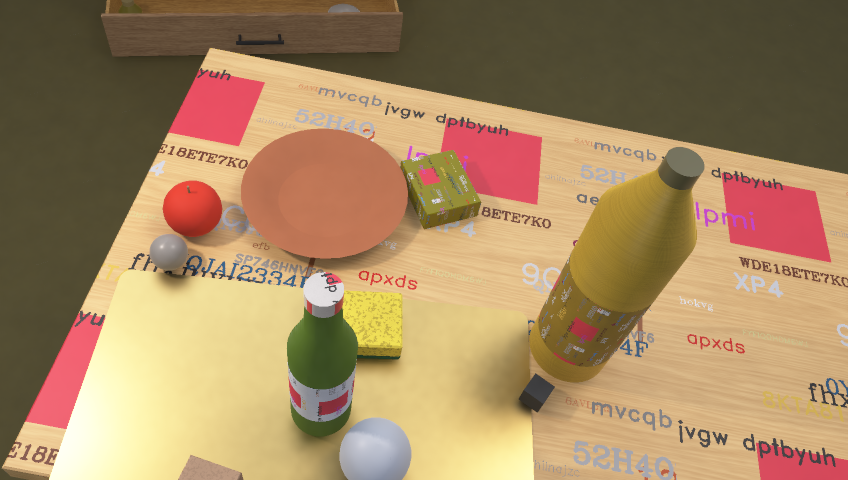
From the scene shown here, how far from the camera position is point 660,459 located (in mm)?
738

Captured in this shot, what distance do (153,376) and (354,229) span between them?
27.3cm

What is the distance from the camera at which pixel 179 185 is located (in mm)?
792

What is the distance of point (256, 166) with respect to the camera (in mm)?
865

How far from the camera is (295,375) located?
0.610 m

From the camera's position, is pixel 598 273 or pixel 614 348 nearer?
pixel 598 273

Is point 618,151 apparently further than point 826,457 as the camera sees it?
Yes

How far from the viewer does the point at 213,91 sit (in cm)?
95.4

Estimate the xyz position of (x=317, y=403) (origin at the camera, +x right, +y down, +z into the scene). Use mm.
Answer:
(-94, 145, 637)

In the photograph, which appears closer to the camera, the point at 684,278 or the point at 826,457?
the point at 826,457

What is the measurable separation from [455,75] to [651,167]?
1.174m

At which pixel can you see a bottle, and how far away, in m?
(618,268), 0.603 m

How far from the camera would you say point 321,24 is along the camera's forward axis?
1950 mm

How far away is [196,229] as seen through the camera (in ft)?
2.587

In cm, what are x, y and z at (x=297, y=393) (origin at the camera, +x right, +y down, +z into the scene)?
(-11.2, 13.6, 63.8)

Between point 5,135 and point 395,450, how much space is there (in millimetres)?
1542

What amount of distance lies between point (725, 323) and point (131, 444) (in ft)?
2.158

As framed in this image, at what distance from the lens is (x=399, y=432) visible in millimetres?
660
